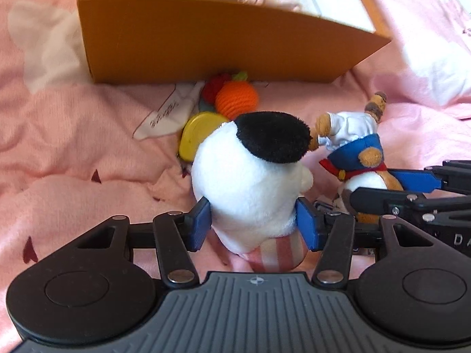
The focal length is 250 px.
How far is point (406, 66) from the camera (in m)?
0.281
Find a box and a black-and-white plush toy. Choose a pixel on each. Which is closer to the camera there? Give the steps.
Box: at (150, 27), depth ≈ 15.6 cm
Black-and-white plush toy: at (248, 171), depth ≈ 13.0 cm
Comparison: 13.0 < 15.6
Answer: black-and-white plush toy
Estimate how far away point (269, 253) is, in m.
0.136
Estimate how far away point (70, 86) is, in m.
0.158
